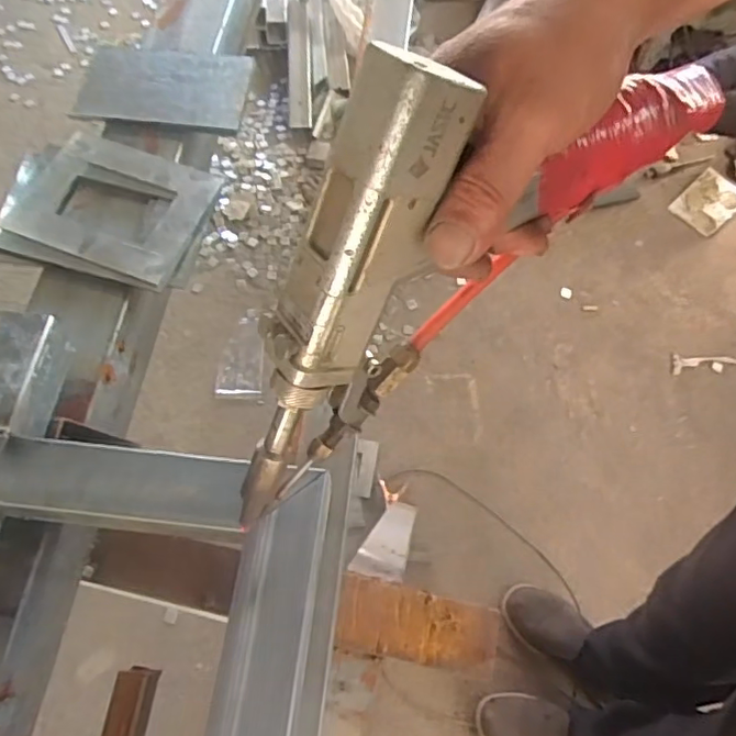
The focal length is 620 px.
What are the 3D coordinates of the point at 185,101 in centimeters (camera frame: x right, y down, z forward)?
(-17.2, -25.1, 58.1)

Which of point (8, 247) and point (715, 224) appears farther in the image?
point (715, 224)

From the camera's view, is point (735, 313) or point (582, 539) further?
point (735, 313)

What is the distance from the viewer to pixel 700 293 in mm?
1432

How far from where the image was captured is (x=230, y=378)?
4.277 feet

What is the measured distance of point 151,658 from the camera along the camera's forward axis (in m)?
1.099

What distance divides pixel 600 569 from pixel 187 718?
0.775 metres

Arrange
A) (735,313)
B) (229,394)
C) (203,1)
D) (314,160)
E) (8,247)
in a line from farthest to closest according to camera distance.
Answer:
(314,160), (735,313), (229,394), (203,1), (8,247)

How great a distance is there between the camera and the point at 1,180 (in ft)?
4.933

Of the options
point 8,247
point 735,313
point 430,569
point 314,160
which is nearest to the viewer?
point 8,247

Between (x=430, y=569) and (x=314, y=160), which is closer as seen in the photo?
(x=430, y=569)

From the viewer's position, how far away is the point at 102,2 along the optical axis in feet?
5.890

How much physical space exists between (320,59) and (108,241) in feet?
4.513

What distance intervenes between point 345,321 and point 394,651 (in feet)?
1.009

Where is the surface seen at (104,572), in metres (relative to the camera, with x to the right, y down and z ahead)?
(-0.204, 0.159, 0.487)

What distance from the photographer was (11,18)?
1739 mm

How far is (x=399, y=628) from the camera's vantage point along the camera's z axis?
18.42 inches

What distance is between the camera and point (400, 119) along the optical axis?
208 mm

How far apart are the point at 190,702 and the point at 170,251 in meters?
0.888

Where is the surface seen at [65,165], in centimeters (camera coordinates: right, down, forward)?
(-26.5, -17.7, 54.1)

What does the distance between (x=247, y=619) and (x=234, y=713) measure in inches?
1.66

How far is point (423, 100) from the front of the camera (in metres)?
0.207

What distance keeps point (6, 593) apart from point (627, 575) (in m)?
1.068
